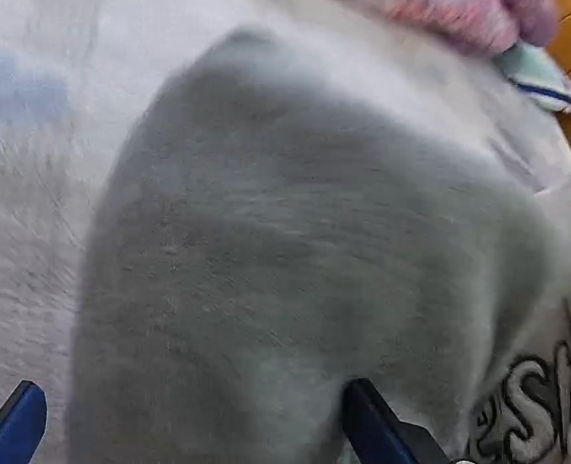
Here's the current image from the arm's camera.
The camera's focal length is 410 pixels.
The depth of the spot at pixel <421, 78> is 0.516 meters.
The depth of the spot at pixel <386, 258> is 0.122 meters.
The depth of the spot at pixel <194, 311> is 0.103 meters.
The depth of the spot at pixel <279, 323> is 0.107 meters.
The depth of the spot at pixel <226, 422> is 0.098 meters.
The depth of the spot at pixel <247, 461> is 0.098 meters.
